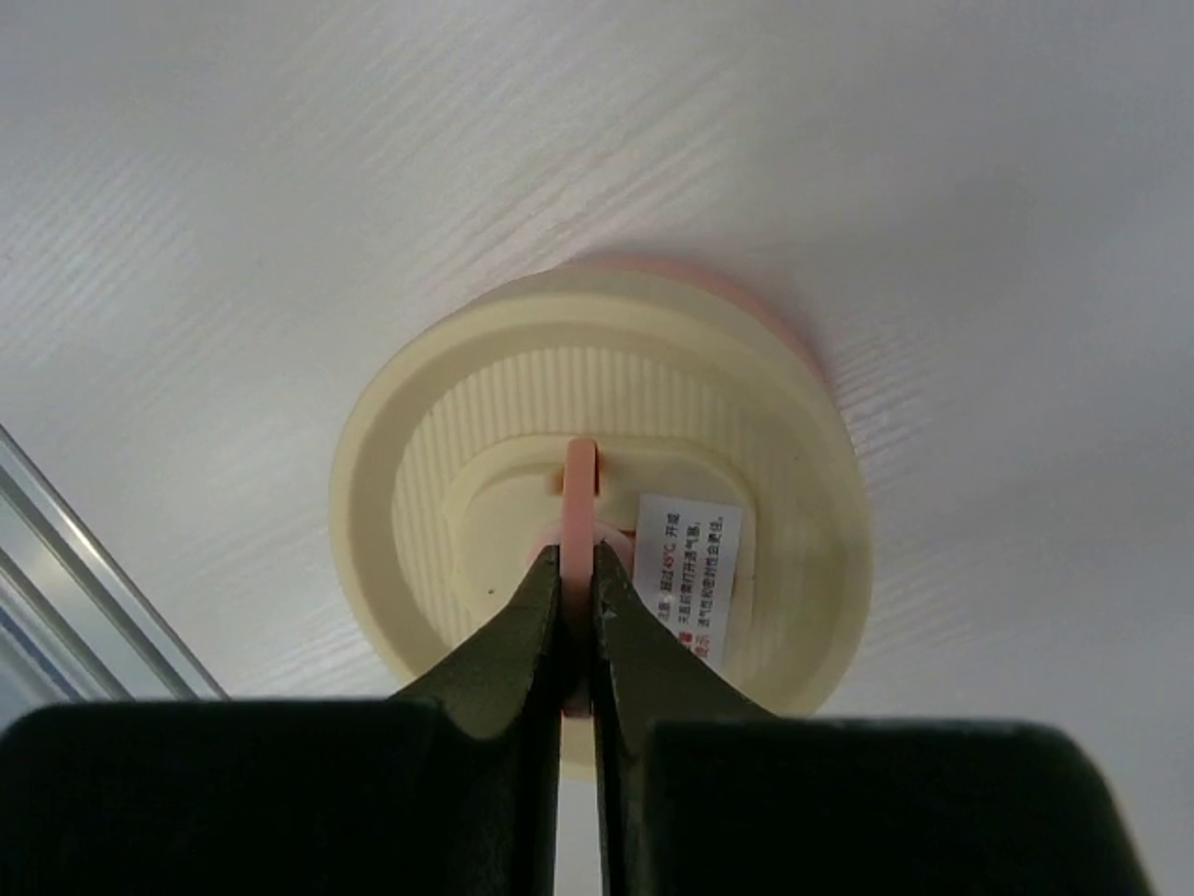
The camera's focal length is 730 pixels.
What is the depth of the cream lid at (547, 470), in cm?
14.4
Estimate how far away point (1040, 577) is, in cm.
19.7
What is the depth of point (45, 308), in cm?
23.3
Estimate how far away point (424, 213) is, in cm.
19.5
